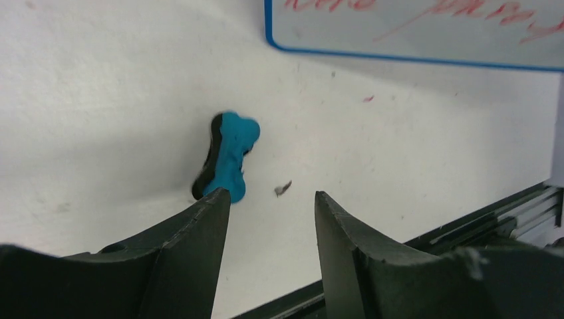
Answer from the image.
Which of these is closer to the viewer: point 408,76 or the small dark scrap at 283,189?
The small dark scrap at 283,189.
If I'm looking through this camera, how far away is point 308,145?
29.3 centimeters.
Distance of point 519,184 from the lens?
53.7 centimeters.
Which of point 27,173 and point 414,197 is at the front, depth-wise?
Point 27,173.
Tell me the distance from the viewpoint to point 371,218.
35.2 centimeters.
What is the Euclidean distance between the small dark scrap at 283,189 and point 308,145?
5.1 centimeters.
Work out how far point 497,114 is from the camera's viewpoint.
46.6 centimeters.
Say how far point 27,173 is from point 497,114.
59.8 centimeters.
